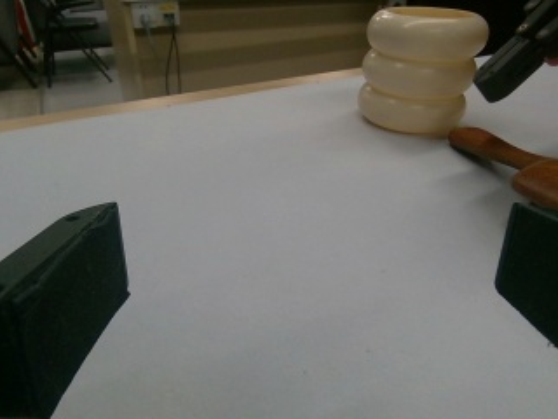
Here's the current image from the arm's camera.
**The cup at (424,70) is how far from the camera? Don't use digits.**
Thirty-two centimetres

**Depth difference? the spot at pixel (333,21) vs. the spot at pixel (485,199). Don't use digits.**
One hundred forty-five centimetres

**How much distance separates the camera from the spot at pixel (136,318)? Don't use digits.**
Seventeen centimetres

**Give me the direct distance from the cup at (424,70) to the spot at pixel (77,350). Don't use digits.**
Thirty-three centimetres

